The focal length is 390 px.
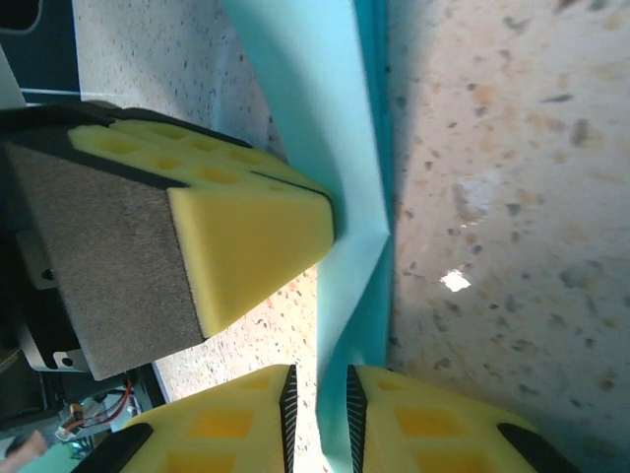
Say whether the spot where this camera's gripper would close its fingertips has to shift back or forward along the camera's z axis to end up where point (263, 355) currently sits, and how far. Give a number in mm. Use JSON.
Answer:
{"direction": "forward", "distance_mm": 63}

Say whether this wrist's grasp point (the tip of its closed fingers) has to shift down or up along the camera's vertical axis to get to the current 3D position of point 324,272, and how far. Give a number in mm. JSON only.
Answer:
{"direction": "up", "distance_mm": 26}

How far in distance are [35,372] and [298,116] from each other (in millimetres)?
342

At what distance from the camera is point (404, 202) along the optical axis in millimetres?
85

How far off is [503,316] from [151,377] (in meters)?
0.34

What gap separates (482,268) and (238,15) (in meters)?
0.10

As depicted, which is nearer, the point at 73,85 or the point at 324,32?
the point at 324,32

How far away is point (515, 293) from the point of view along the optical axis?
0.223ft

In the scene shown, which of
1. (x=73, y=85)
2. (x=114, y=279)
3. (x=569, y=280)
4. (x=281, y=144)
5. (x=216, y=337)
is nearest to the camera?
(x=569, y=280)

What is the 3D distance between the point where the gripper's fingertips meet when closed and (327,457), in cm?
4.6

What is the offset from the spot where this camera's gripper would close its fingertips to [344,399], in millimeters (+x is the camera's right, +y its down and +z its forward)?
(7, 11, 17)

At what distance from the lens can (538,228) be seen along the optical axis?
0.207 ft

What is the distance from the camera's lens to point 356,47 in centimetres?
8.3

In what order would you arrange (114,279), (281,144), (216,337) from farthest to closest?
(216,337) > (281,144) > (114,279)

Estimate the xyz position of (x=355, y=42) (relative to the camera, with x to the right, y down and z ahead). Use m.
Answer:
(0.008, -0.043, 0.083)

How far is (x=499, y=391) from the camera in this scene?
0.242ft

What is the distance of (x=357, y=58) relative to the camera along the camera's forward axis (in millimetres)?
83

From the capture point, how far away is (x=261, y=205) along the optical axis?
82 millimetres

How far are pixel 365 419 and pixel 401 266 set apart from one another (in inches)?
1.40

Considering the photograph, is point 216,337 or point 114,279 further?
point 216,337

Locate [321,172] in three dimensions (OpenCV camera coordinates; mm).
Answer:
(1, -18, 102)

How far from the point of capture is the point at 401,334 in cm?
9.2

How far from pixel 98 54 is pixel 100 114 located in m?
0.27

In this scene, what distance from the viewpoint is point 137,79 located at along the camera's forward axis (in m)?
0.24

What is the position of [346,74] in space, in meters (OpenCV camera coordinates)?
(0.007, -0.038, 0.087)
